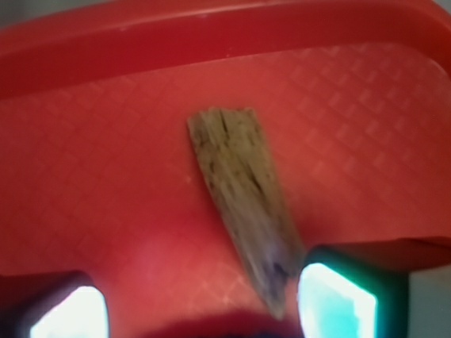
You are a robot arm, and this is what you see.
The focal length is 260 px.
wondering how long the wood chip is
Use centimetres.
Roughly 6.2 centimeters at its longest.
What's the actual width across the wood chip (centimetres)?
2.0 centimeters, roughly.
For this image, determine the depth of the wood chip. Use centimetres.
Its depth is about 7.5 centimeters.
